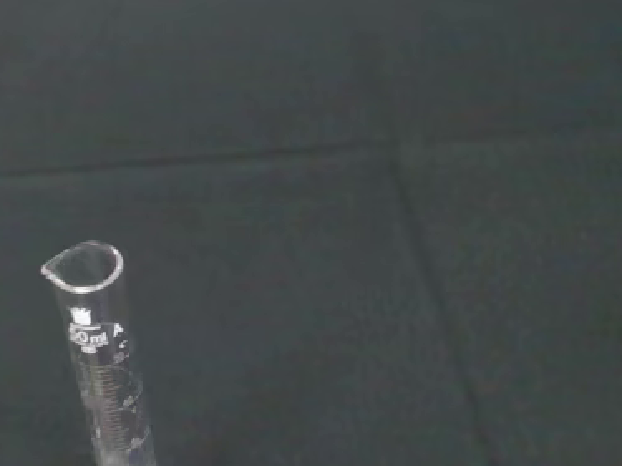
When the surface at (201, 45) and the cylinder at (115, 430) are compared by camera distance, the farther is the surface at (201, 45).
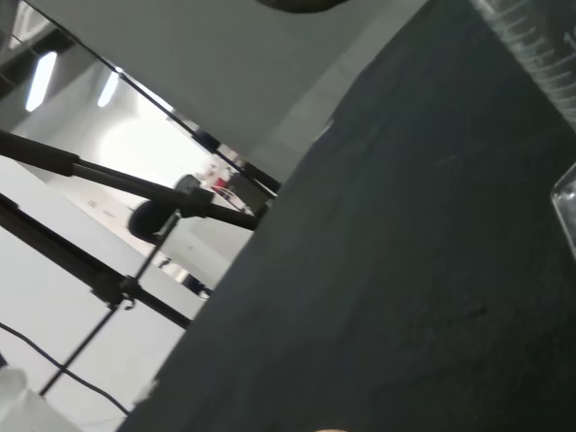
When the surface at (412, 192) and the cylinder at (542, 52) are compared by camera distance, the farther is the surface at (412, 192).
